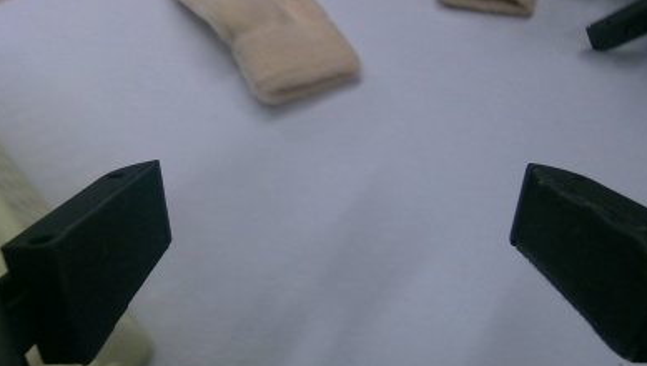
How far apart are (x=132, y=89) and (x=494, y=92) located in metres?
0.244

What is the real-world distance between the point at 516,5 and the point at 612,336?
28.5 cm

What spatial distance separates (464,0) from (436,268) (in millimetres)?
216

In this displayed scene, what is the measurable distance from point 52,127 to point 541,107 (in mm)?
314

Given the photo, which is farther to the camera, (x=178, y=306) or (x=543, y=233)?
(x=178, y=306)

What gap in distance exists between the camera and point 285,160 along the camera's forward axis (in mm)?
213

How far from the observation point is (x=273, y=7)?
253mm

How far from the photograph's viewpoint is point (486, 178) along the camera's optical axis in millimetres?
204

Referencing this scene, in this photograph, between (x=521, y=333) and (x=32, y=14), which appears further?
(x=32, y=14)

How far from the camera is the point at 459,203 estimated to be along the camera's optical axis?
0.197m

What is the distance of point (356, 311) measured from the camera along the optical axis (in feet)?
0.549

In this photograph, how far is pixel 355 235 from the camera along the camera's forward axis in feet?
0.616

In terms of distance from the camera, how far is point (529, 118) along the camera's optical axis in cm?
22.4

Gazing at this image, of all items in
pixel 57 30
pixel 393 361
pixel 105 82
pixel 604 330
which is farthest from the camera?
pixel 57 30

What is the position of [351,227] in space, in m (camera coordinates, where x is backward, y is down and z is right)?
(-0.190, 0.023, 0.015)

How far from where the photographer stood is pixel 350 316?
166mm

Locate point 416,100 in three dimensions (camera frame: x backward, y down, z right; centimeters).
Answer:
(-23.5, -5.3, 6.0)

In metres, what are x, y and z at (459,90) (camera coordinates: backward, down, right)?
(-0.238, -0.060, 0.089)

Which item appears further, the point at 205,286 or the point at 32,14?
the point at 32,14

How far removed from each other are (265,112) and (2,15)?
0.256 m

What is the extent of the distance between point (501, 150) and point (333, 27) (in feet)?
0.456

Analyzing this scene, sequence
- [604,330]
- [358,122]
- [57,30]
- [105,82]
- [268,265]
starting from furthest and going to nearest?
[57,30]
[105,82]
[358,122]
[268,265]
[604,330]

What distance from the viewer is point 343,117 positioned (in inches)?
9.05
